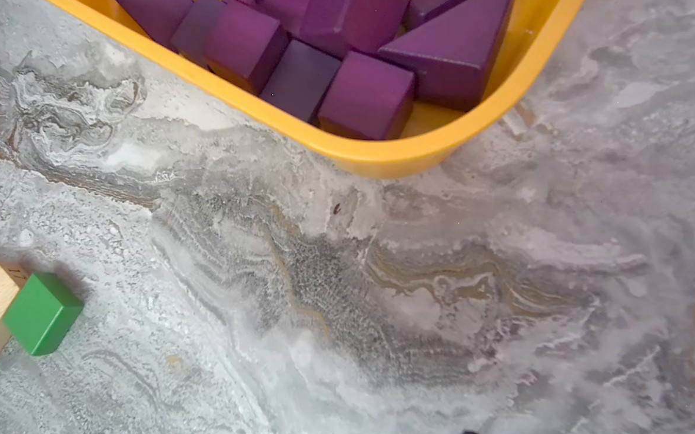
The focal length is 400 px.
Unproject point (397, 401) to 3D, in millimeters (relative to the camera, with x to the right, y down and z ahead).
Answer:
(20, 73, 173)

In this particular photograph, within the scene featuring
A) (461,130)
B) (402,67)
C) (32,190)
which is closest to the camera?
(461,130)

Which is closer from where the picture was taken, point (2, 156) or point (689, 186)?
point (689, 186)

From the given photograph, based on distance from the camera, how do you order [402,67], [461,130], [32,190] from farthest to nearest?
[32,190] > [402,67] > [461,130]

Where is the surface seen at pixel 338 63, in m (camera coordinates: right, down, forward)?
(-0.006, -0.064, 0.183)

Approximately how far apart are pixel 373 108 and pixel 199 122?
100 millimetres

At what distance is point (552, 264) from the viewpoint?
17.8 cm

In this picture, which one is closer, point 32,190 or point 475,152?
point 475,152

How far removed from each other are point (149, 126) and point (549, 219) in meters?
0.20

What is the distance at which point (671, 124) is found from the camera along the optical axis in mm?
184

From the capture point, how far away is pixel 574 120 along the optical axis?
18.8 cm

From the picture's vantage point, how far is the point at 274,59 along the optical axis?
0.18m

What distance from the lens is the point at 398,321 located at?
0.586 ft

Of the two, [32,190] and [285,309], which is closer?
[285,309]

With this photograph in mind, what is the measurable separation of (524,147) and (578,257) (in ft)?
0.15

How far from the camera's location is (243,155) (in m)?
0.20

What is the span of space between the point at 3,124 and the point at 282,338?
223 millimetres

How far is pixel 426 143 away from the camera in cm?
12.3

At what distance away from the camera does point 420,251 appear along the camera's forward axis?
18.3 cm

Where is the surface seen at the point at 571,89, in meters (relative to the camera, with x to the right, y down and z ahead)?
(0.092, -0.050, 0.190)

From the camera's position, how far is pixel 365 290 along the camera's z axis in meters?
0.18

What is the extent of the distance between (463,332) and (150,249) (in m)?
0.16

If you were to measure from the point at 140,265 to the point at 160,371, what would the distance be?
5.2 cm
